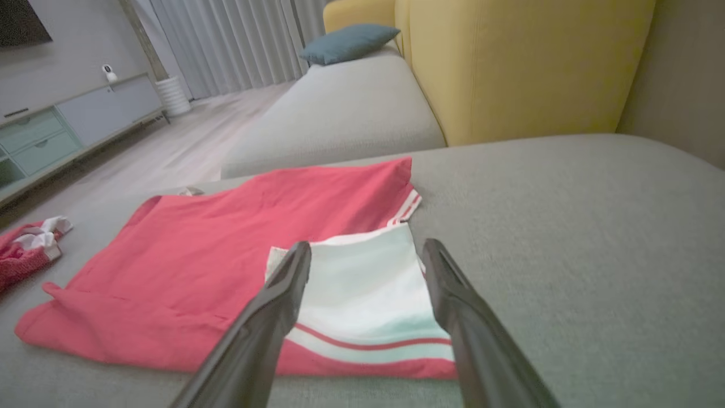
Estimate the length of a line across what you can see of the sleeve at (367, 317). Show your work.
Actual size ≈ 11.4 cm
Opposite edges: (366, 375), (371, 231)
Apparent size = sqrt((371 - 366)^2 + (375 - 231)^2) = 144 px
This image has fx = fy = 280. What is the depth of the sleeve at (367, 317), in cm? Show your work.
Distance from the camera = focal length * actual size / apparent size = 280 * 11.4 / 144 = 22.2 cm
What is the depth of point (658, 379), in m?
0.157
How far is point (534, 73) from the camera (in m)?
0.460
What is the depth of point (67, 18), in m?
2.167
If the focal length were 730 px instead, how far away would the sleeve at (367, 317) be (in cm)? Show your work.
Distance from the camera = focal length * actual size / apparent size = 730 * 11.4 / 144 = 57.8 cm
